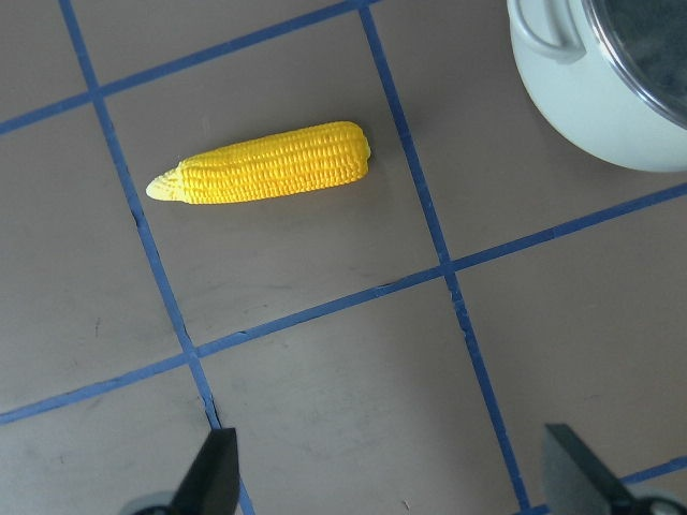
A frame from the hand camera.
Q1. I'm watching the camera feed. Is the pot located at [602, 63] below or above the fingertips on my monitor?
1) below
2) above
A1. 2

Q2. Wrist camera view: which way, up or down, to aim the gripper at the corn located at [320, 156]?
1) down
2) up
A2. 2

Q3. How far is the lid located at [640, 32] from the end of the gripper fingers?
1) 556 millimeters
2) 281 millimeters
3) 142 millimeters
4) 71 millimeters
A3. 2

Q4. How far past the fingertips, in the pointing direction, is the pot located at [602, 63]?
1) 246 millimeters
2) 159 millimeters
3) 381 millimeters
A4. 2

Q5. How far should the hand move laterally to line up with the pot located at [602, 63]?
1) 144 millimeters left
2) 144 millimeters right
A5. 2

